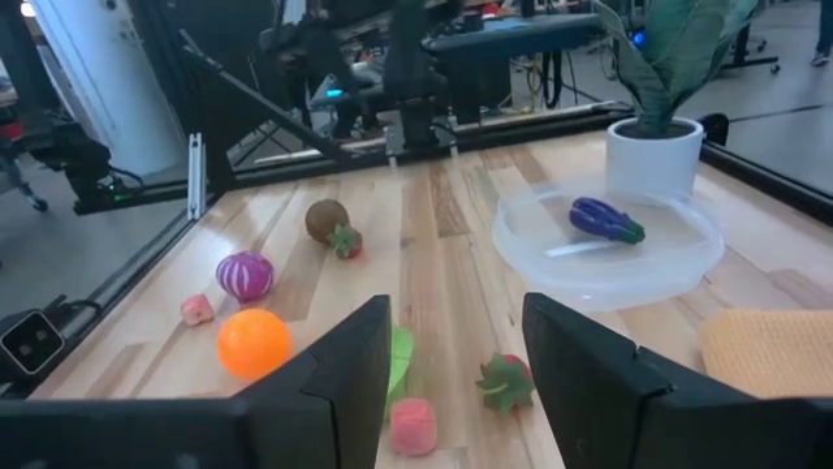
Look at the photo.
**gap between jaw tips and the magenta white-striped fruit? [m] Digits only.**
0.348

**gap between jaw tips and the kiwi? [m] Digits only.**
0.403

**gap between jaw tips and the purple eggplant? [m] Digits only.**
0.338

